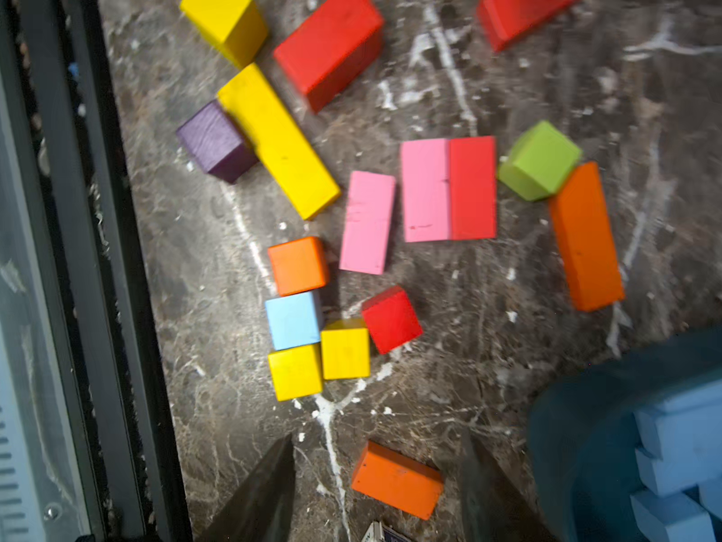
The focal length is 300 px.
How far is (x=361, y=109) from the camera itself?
208 millimetres

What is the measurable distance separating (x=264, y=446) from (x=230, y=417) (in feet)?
0.104

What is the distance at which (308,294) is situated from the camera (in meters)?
0.187

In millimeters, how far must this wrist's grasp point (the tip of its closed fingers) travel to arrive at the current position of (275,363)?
110

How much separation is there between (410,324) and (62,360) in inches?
9.56

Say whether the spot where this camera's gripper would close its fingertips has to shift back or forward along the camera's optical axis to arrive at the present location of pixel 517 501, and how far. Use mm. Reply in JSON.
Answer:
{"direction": "back", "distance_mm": 29}

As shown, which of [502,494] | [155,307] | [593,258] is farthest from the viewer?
[155,307]

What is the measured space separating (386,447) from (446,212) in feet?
0.541

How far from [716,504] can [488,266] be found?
234 mm

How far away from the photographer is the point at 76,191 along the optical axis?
21.3 cm

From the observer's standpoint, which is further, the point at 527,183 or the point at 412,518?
the point at 412,518

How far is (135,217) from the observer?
222 mm

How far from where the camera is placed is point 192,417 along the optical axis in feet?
0.732

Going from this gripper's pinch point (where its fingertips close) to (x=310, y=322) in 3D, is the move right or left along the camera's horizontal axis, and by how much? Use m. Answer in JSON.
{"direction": "left", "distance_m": 0.034}

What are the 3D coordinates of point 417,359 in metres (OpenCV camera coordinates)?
(0.042, 0.061, 0.219)

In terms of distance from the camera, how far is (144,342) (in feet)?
0.733

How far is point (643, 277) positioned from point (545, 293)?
7.3 centimetres

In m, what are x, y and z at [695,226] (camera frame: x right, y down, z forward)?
(0.240, -0.029, 0.210)

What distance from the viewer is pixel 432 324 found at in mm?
217

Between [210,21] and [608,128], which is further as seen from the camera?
[608,128]

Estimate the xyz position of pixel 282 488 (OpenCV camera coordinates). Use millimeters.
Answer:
(-22, 57, 85)

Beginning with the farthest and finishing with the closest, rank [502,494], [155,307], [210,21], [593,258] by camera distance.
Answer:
1. [155,307]
2. [593,258]
3. [210,21]
4. [502,494]

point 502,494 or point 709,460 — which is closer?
point 502,494

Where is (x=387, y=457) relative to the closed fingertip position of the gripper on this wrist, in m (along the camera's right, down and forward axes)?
(0.016, 0.071, 0.118)

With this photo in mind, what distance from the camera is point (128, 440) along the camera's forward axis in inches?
8.82

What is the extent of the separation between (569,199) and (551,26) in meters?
0.109

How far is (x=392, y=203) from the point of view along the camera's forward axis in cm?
20.1
